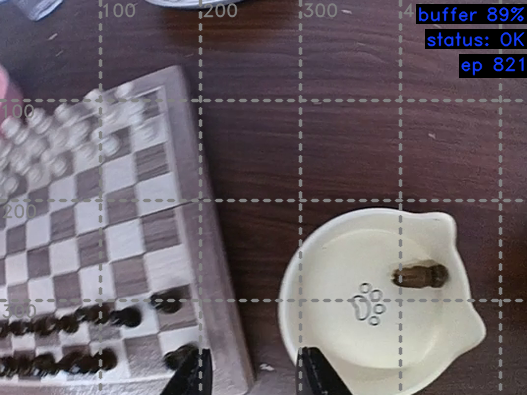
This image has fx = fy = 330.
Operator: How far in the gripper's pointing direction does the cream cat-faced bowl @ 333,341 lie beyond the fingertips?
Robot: about 84 millimeters
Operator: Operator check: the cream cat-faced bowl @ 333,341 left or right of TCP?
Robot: right
